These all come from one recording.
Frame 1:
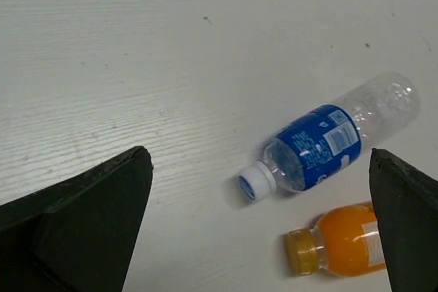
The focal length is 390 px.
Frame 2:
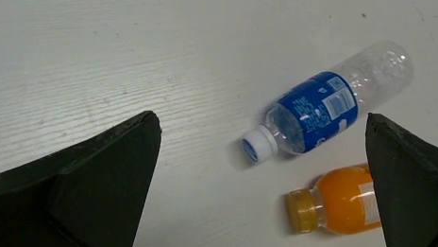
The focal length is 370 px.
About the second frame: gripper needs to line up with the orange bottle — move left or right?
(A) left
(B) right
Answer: B
